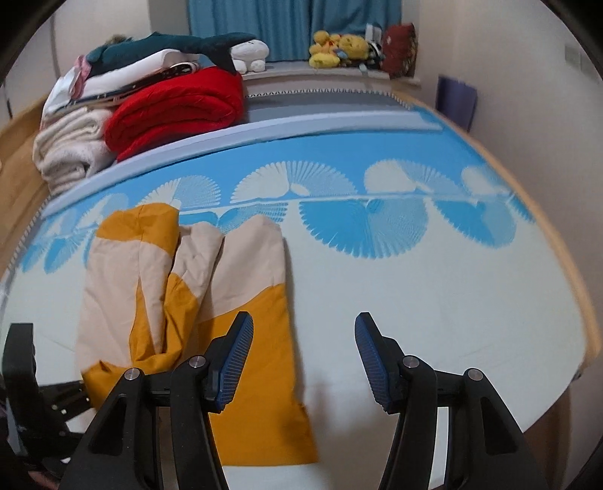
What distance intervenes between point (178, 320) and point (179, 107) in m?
0.753

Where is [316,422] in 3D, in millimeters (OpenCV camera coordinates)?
(18, 210, 237)

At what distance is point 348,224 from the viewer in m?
0.435

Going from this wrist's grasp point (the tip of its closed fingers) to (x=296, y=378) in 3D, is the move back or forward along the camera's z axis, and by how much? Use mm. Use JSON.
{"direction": "forward", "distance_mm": 145}

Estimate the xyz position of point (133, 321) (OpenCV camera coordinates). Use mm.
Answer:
(-221, 87, 238)

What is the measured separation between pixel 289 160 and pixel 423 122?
2.044 feet

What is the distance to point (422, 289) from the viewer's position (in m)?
0.344

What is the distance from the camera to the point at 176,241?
12.34 inches

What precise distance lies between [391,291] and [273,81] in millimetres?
1218

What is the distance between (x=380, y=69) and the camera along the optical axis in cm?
99.0

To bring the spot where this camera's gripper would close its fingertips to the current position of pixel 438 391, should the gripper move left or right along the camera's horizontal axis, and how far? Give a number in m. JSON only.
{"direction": "right", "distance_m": 0.049}

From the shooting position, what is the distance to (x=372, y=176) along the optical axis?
530 millimetres

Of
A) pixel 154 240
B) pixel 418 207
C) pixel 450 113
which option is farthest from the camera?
pixel 450 113

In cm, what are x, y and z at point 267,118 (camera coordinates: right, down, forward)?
(-13.9, -54.4, 80.0)

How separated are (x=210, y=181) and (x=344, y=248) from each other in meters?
0.387

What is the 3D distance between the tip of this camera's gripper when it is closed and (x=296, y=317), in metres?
0.206

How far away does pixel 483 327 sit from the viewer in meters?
0.290

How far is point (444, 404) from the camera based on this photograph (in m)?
0.062

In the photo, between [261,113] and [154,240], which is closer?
[154,240]

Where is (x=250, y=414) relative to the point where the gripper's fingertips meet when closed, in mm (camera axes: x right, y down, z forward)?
(-64, 159, 102)

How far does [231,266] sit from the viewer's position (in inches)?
13.08

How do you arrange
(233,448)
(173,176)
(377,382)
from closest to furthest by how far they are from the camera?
(377,382), (233,448), (173,176)

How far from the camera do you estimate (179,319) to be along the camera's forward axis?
25.3 cm

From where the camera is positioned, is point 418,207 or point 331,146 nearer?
point 418,207

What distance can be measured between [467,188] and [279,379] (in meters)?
0.639

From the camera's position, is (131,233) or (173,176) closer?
(131,233)

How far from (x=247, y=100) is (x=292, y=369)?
4.011ft
